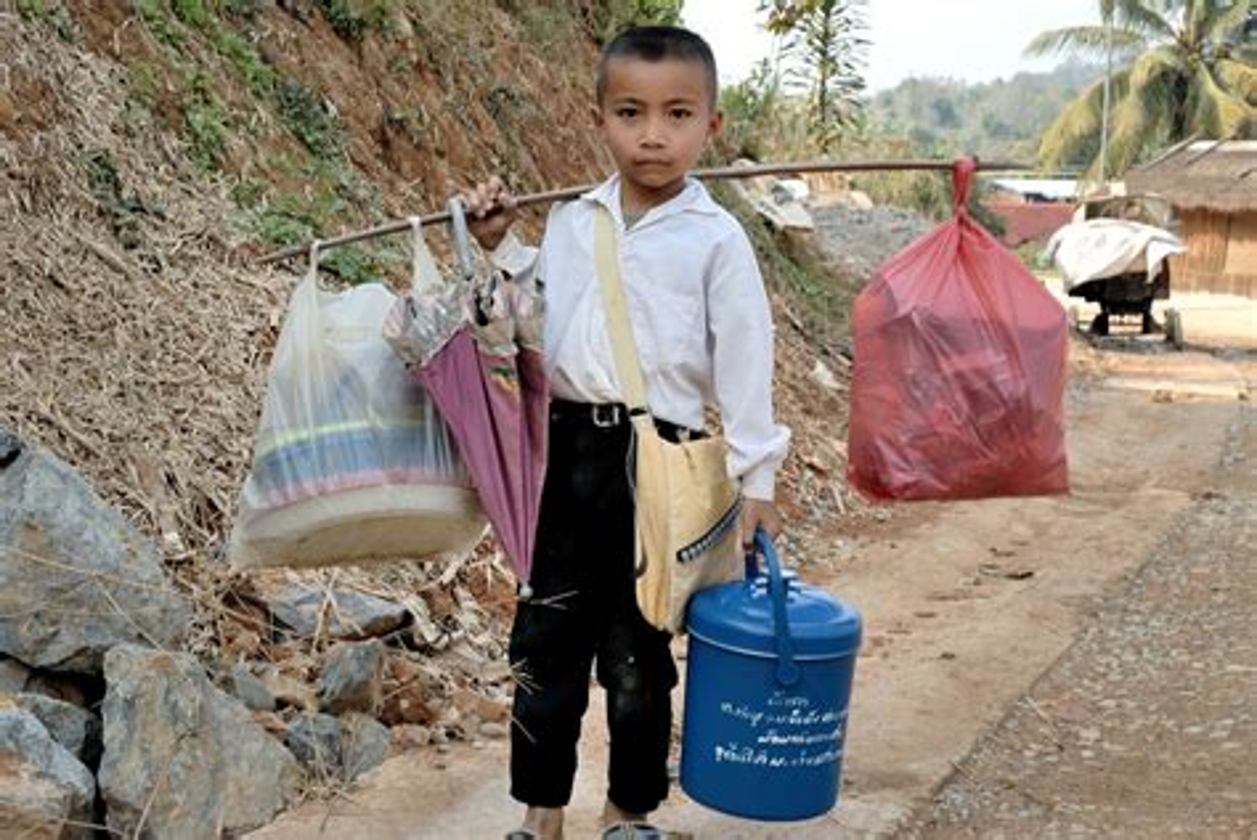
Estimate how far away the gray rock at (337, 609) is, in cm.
464.5
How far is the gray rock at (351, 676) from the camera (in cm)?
427.3
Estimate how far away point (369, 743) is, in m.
4.152
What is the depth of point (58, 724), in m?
3.514
